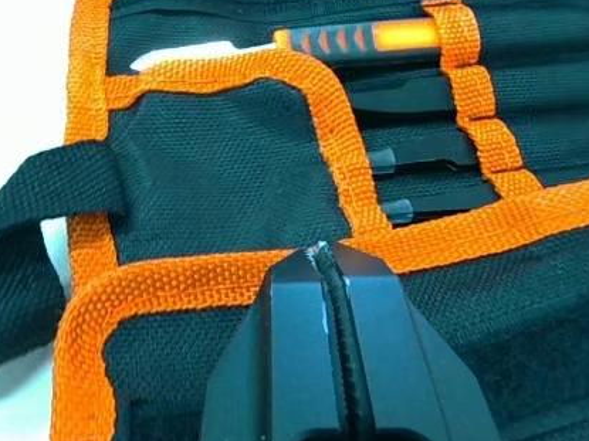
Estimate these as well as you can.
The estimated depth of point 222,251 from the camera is 4 inches.
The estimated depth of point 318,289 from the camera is 3 inches.
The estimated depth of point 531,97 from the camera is 6 inches.
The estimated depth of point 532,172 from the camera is 5 inches.
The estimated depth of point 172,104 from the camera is 5 inches.
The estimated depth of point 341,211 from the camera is 5 inches.
